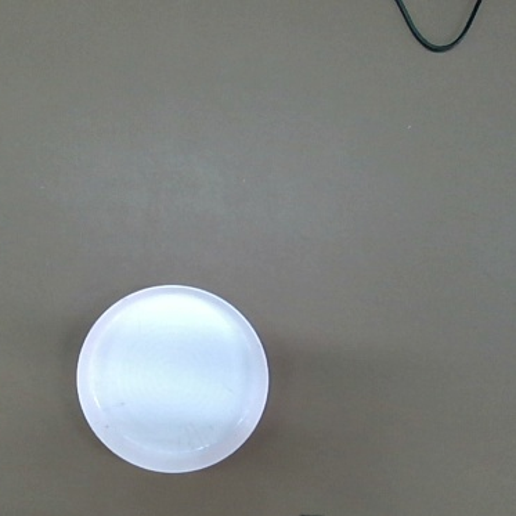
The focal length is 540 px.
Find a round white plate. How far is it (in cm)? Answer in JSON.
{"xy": [173, 363], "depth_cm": 52.6}
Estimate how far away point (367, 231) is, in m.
0.51
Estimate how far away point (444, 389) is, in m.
0.53
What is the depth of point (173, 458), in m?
0.54
